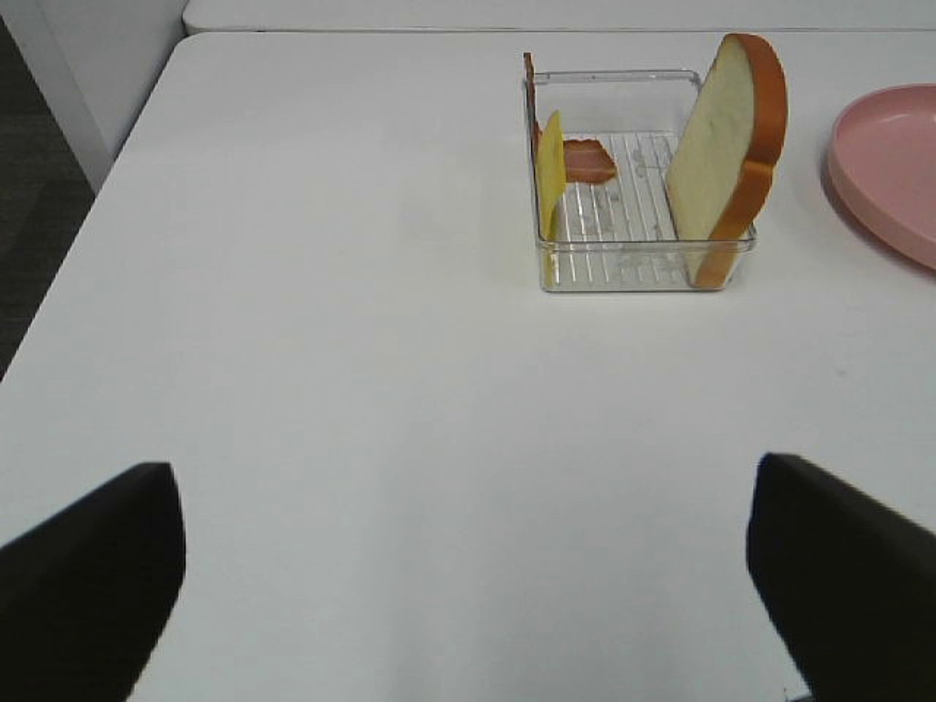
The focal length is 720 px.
To grasp the bread seen at column 720, row 176, the jaws have to slide right.
The forward offset of the bread seen at column 720, row 176 from the gripper's fingertips along the approach axis is 33.5 cm.
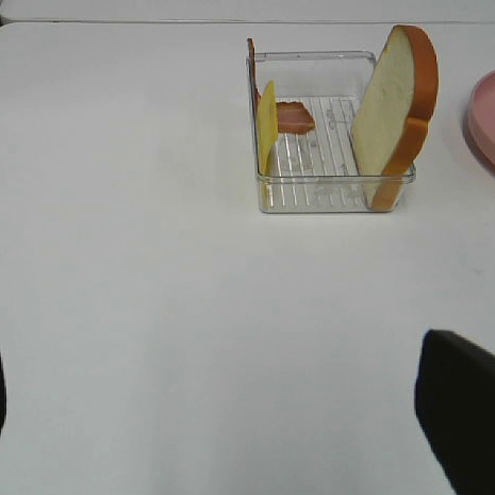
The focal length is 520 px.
To grasp the bread seen at column 393, row 117, the jaws have to slide right.
The forward offset of the bread seen at column 393, row 117 from the gripper's fingertips along the approach axis is 33.5 cm.
